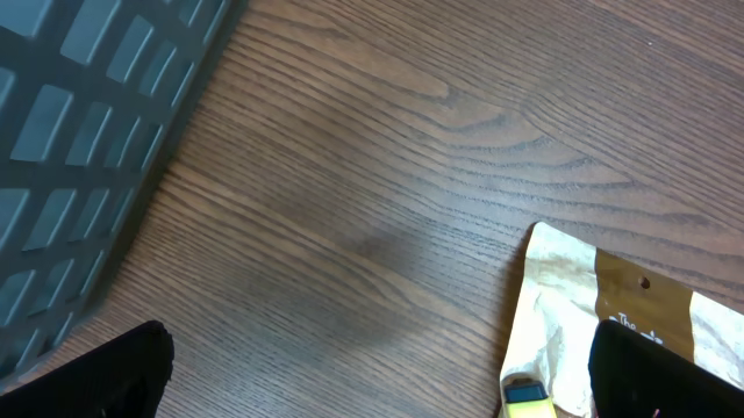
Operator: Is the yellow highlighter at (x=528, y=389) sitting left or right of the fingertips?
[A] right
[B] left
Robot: A
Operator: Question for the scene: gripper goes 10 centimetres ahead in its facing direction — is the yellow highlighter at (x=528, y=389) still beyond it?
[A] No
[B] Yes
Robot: A
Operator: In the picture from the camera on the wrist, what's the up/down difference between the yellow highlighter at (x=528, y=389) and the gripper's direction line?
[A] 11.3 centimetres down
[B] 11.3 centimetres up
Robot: A
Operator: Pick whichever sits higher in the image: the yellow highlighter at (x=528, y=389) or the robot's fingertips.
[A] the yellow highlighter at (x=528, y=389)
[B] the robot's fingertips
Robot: B
